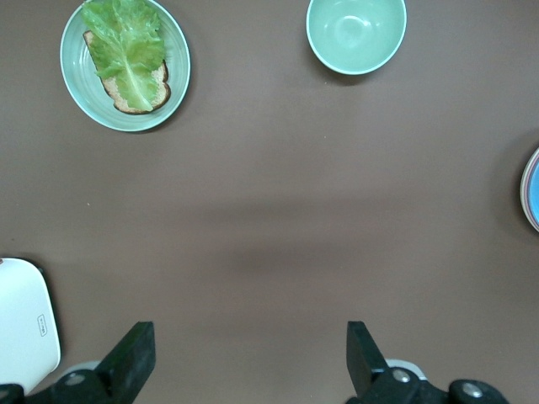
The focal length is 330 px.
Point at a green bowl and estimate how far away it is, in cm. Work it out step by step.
Pixel: (354, 35)
Opposite edges: (307, 37), (402, 37)
Span in the image = 402 - 307 = 95 px
Actual span ~ 13.4 cm
Depth = focal length * actual span / span in the image = 330 * 13.4 / 95 = 46.5 cm
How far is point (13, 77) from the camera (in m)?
0.525
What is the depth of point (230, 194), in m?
0.546
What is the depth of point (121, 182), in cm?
55.1
